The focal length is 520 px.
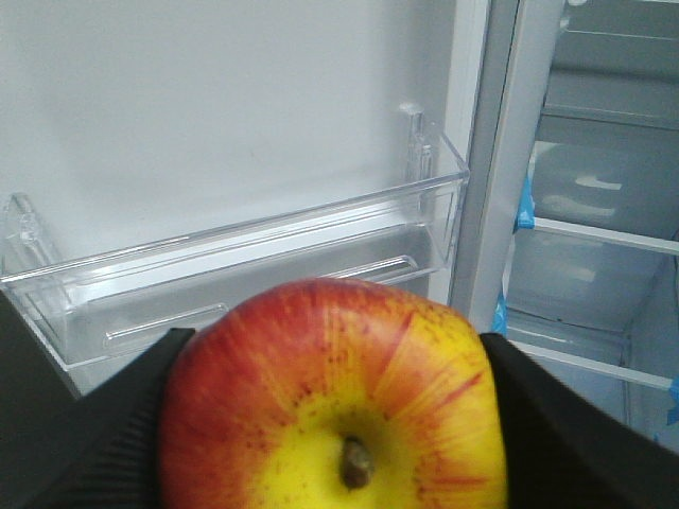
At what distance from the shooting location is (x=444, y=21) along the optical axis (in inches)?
11.90

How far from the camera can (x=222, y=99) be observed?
12.11 inches

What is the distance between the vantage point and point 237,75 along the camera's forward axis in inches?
11.89

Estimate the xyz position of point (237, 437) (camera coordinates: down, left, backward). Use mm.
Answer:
(30, 15, -79)

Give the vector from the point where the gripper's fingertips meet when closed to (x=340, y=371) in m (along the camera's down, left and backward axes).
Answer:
(-0.007, 0.000, 0.033)

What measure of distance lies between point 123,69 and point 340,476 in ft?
0.863

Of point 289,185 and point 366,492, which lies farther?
point 289,185

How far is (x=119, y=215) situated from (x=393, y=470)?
0.971ft

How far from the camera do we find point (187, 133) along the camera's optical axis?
1.033 ft

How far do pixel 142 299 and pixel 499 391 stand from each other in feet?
1.063

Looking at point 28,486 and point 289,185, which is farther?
point 289,185

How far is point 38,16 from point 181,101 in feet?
0.255

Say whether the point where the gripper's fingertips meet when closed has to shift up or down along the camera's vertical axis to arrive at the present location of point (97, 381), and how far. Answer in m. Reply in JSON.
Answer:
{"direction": "down", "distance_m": 0.069}

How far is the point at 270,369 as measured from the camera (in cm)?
8.4

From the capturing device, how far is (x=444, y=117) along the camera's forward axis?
333mm

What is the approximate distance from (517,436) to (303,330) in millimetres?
37

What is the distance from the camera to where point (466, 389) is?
0.086 metres

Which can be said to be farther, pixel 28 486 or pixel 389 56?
pixel 389 56

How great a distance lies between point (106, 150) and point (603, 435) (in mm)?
303

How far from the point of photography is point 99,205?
32.9cm

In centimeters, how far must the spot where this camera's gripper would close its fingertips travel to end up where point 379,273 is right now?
27.7

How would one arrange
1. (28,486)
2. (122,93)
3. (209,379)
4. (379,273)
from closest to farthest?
(28,486) < (209,379) < (122,93) < (379,273)

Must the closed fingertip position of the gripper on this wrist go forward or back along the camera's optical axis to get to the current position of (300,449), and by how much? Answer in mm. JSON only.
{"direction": "back", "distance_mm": 32}

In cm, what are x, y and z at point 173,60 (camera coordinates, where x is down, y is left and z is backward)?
(-9.5, 9.0, -28.9)

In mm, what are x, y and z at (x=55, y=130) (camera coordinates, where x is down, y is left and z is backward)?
(-59, 159, -298)

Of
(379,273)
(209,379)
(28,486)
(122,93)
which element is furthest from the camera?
(379,273)

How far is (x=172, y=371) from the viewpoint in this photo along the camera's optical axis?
0.313 feet
